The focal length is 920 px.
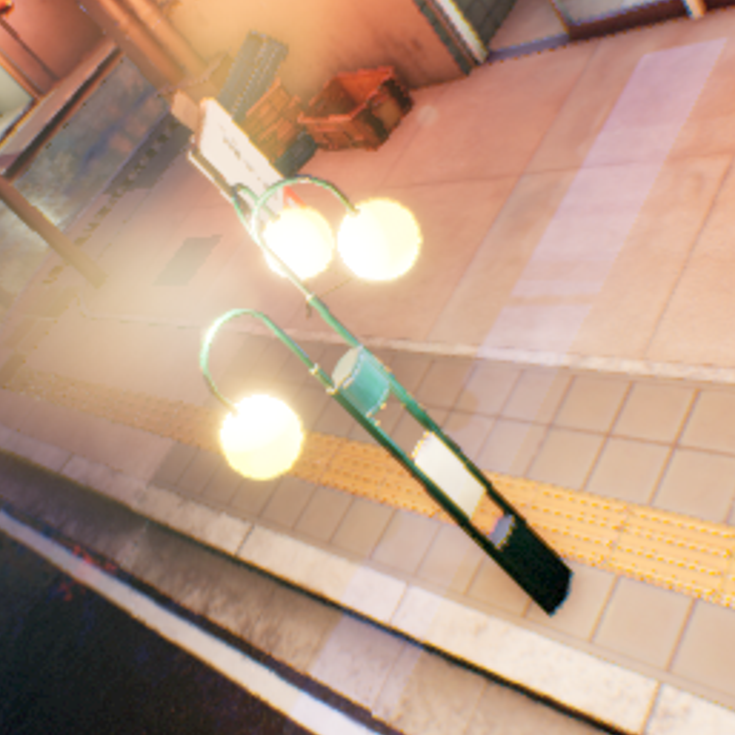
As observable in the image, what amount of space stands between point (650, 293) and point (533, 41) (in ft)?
11.3

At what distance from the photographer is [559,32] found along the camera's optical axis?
24.9 feet

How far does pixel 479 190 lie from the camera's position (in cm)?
682

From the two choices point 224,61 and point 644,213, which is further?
point 224,61

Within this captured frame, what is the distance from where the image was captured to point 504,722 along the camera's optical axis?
4.41 m

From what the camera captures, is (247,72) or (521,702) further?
(247,72)

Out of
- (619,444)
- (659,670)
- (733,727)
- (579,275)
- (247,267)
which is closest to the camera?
(733,727)

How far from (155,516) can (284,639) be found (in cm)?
162

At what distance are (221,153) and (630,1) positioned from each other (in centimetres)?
354

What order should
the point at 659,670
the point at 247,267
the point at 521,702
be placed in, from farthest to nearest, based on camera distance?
the point at 247,267 → the point at 521,702 → the point at 659,670

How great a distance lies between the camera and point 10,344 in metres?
10.6

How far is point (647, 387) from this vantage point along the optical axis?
190 inches

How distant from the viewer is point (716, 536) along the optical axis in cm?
416

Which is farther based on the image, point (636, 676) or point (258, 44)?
point (258, 44)

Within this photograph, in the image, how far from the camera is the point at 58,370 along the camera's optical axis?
925 centimetres

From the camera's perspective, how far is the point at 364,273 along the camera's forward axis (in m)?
3.14

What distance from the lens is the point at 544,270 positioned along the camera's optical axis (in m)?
5.84

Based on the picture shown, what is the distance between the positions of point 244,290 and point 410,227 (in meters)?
5.02

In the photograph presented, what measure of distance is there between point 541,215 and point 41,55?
1606cm

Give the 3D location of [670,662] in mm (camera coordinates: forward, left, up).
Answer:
(3952, -1160, -1133)

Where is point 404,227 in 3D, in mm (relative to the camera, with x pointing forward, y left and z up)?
(3092, -111, 484)

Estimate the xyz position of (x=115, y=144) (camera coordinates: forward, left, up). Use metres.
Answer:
(14.15, 4.11, 3.64)

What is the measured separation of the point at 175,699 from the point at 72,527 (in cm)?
238
